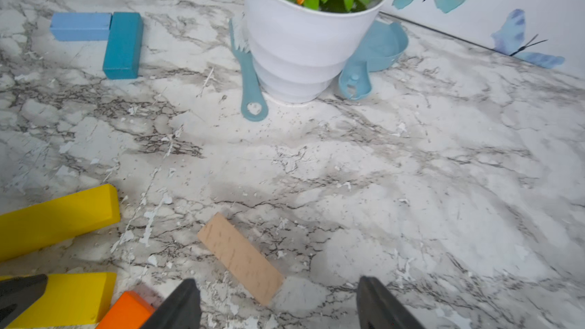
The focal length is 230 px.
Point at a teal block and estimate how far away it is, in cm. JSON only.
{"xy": [125, 32], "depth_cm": 26.8}
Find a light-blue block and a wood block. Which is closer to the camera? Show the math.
Light-blue block: pixel (73, 26), depth: about 26.2 cm
Wood block: pixel (224, 241), depth: about 18.9 cm
Comparison: 18.9 < 26.2
Closer to the camera: wood block
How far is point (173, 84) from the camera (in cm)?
26.5
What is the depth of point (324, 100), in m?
0.287
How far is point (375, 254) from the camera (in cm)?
21.5
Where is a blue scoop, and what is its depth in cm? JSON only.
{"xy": [383, 45], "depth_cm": 34.2}
